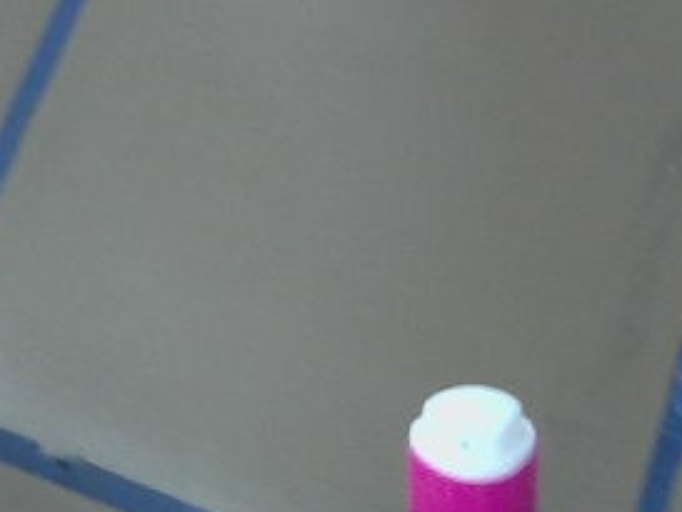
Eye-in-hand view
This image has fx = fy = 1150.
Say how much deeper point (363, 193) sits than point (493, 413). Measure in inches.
9.7
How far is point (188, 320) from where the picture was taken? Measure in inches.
15.2
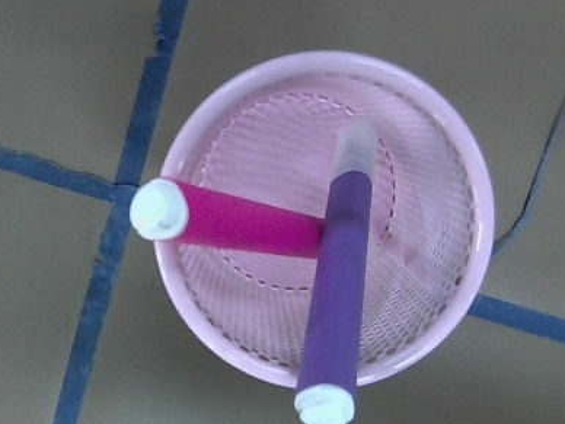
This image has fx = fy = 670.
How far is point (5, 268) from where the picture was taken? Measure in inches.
10.6
